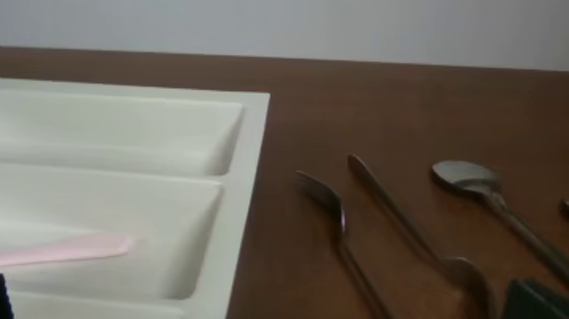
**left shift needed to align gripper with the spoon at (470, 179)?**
nope

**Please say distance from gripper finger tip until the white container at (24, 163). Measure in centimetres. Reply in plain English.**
From the end effector fingertips to the white container at (24, 163) it is 29.5 centimeters.

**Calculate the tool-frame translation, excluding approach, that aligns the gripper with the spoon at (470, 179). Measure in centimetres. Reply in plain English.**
The sideways and vertical offset from the gripper's axis to the spoon at (470, 179) is 17.1 centimeters right and 14.3 centimeters down.

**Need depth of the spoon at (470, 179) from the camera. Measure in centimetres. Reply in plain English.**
The spoon at (470, 179) sits 40.2 centimeters from the camera.

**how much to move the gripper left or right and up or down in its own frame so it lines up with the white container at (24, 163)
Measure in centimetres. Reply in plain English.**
In the gripper's frame, pointing the fingers straight at the white container at (24, 163) calls for a shift of 15.5 centimeters left and 10.4 centimeters down.

